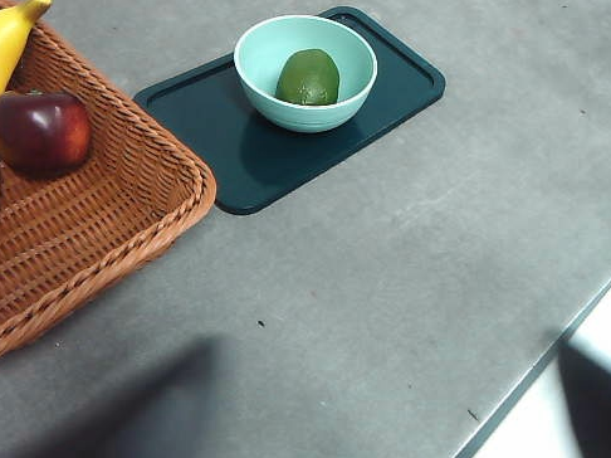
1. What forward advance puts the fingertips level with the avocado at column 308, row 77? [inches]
Around 16.0 in.
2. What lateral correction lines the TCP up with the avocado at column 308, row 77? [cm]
Left by 6.9 cm.
